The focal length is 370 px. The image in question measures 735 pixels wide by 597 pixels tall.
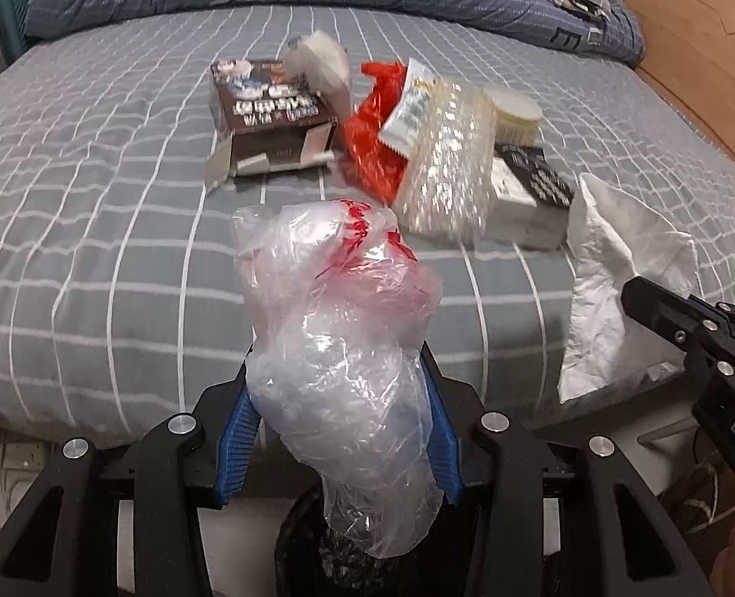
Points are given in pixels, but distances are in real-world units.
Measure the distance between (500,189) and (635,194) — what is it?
299 millimetres

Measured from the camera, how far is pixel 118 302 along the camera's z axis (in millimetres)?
194

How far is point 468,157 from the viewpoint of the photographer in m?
0.259

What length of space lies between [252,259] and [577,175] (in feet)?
1.396

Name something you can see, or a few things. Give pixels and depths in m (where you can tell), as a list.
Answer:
- grey checked bed [69,209]: 0.232 m
- wooden headboard [733,70]
- black-lined bin [340,583]
- brown box [274,112]: 0.273 m
- tissue [618,287]: 0.139 m

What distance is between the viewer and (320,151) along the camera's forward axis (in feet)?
0.949

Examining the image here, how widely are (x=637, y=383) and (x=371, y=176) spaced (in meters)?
0.315

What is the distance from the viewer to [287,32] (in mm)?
563

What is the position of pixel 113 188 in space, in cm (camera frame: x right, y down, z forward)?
(-21.2, -8.9, 24.9)

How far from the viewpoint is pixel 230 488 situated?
6.7 centimetres

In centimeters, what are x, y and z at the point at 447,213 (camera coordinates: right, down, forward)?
(5.6, -5.9, 25.2)

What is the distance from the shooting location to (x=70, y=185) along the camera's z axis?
0.812 feet

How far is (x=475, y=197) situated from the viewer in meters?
0.252

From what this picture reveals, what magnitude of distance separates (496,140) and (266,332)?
31.9 cm

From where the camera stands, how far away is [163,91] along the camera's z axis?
1.200 ft

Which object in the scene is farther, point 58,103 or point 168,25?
point 168,25

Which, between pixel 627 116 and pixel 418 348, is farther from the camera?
pixel 627 116

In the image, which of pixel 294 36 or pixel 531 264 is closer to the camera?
pixel 531 264
